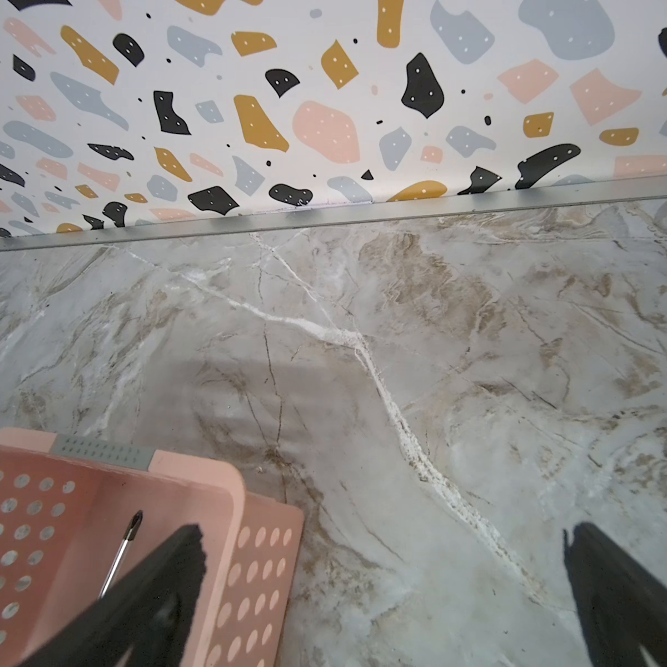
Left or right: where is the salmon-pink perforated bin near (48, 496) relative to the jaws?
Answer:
left
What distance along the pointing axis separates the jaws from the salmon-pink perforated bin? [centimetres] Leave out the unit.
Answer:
12.8
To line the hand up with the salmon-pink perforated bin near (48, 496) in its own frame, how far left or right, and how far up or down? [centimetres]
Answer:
left by 23.9, then down by 13.2
